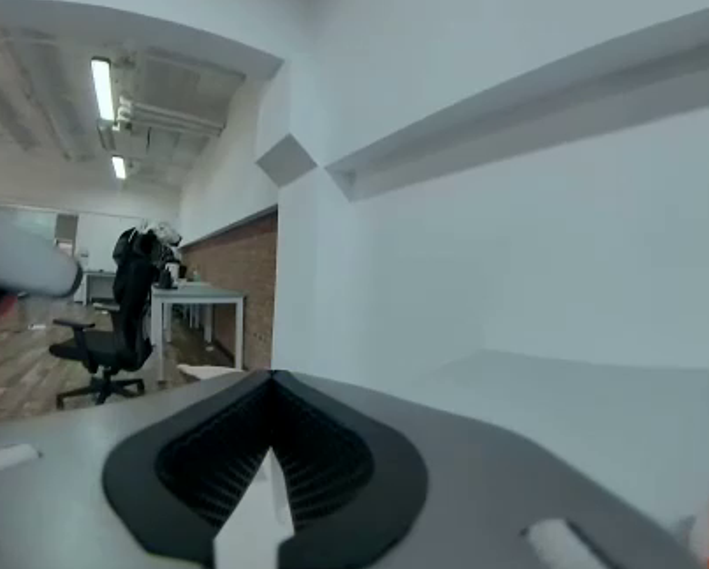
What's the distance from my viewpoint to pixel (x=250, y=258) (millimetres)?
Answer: Approximately 2229 mm.
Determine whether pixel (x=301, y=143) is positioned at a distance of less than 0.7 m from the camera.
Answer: No.
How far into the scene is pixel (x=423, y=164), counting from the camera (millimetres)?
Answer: Approximately 982 mm.
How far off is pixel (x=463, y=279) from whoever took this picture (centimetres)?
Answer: Approximately 90.8 cm.
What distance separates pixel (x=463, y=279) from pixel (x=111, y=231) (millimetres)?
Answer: Approximately 6214 mm.
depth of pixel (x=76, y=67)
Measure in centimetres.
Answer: Approximately 136.8 cm.
